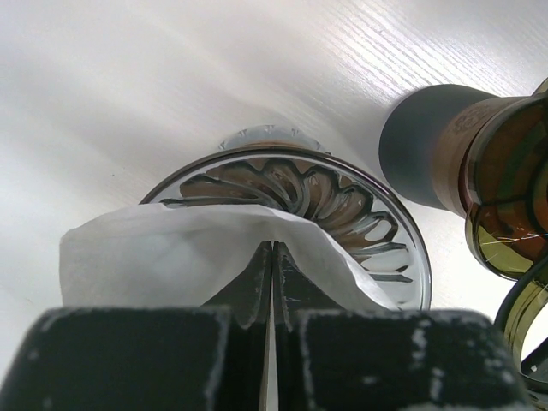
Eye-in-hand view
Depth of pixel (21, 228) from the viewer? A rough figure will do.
Its depth is about 0.28 m.
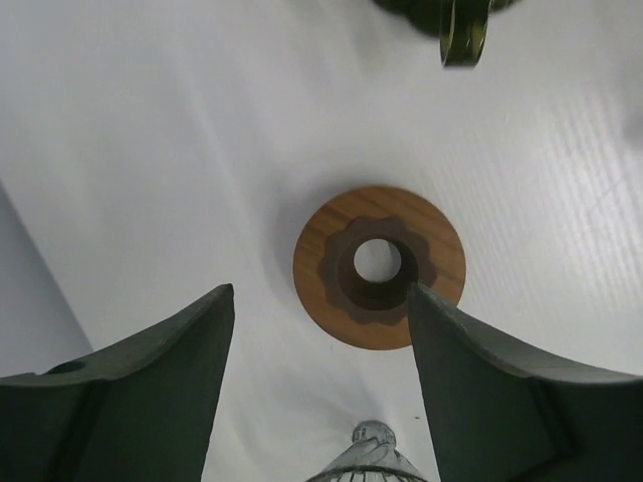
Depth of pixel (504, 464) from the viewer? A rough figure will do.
Its depth is about 0.07 m.
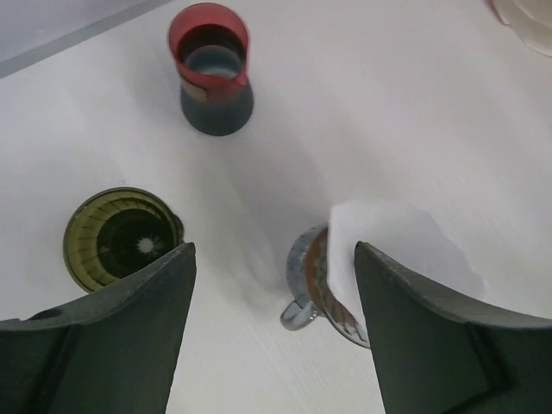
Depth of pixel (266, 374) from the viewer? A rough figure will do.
Its depth is about 0.39 m.
